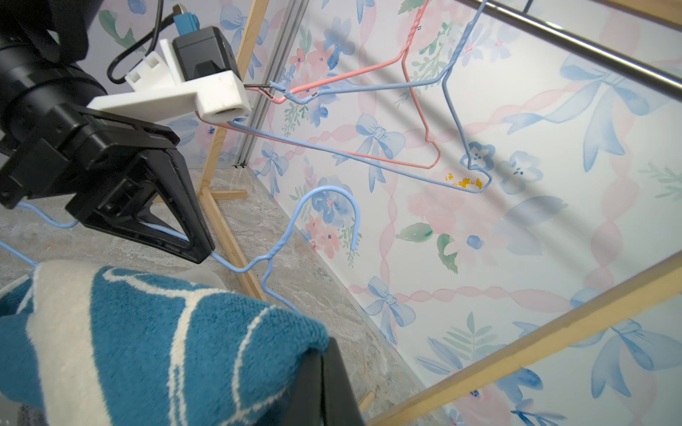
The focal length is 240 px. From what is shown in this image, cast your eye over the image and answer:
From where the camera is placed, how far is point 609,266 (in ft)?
1.353

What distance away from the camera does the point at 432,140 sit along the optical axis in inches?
21.40

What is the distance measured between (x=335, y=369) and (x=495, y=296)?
1.905 ft

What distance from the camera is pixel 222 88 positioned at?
0.500 feet

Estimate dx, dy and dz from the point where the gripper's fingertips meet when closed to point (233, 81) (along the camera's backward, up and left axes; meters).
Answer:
(-0.058, 0.129, 0.060)

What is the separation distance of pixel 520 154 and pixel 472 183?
3.66 inches

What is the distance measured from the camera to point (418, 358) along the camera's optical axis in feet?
2.079

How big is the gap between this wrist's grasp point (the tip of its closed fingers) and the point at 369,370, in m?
0.557

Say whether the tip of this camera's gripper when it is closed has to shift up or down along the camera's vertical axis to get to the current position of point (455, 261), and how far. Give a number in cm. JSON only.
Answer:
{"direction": "down", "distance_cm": 5.4}

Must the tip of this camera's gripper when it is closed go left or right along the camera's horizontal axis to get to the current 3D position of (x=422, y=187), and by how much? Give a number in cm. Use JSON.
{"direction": "right", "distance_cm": 22.9}

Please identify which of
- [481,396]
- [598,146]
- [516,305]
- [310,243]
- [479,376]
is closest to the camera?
[479,376]

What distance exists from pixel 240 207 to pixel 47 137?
597mm

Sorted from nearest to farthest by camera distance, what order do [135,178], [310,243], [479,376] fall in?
[135,178], [479,376], [310,243]

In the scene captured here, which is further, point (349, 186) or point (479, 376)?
point (349, 186)

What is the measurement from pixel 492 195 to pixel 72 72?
61.4 centimetres

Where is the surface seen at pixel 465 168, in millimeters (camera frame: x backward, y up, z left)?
(-514, 89, -300)

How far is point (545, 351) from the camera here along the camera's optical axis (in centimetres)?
20.6

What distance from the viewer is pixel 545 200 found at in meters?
0.448

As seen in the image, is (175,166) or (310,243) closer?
(175,166)

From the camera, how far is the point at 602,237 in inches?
16.19

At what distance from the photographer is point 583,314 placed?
0.638ft

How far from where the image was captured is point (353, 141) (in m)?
0.654

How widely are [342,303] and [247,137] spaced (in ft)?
2.043

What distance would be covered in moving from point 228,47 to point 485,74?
0.520 metres

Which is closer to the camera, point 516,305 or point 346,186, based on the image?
point 516,305

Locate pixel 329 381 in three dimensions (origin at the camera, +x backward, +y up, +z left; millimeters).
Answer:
(-71, -47, -1)

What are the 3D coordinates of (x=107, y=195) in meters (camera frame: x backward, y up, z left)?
(-0.155, 0.011, 0.141)
